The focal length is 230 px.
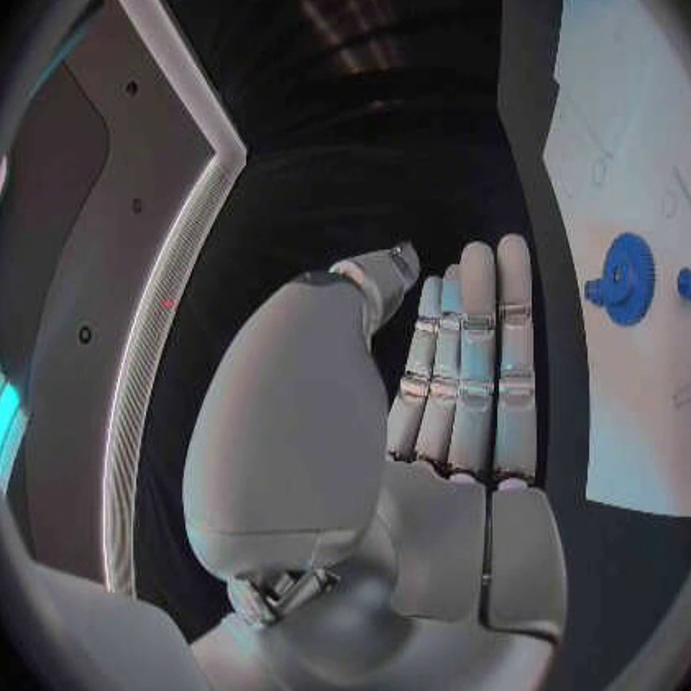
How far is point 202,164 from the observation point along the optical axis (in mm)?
1107

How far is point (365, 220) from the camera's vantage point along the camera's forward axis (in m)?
0.696

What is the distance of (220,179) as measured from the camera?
1.183 metres

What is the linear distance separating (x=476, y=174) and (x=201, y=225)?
1448 mm

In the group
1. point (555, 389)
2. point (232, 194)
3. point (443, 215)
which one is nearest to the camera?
point (555, 389)

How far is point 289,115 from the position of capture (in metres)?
0.964

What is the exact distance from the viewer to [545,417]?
259 millimetres

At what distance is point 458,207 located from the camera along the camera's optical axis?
564 millimetres

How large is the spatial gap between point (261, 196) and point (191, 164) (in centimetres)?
61.7

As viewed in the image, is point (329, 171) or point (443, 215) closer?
point (443, 215)

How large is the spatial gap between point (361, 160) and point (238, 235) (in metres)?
0.658

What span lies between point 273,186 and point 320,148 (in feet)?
0.922

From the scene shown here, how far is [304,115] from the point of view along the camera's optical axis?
3.076ft

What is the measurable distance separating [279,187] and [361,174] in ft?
1.450

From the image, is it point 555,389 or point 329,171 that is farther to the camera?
point 329,171

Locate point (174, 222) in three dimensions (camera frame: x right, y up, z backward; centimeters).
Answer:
(-105.1, 57.3, -106.6)

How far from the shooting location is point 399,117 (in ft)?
2.472

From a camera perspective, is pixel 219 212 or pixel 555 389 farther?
pixel 219 212

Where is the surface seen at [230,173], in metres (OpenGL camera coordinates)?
(-0.784, 0.894, -1.216)

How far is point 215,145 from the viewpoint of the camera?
1109 mm

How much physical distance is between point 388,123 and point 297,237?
0.565 metres

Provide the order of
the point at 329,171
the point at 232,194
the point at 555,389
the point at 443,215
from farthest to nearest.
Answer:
the point at 232,194, the point at 329,171, the point at 443,215, the point at 555,389

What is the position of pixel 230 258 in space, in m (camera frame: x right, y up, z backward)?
(-0.560, 0.327, -0.979)
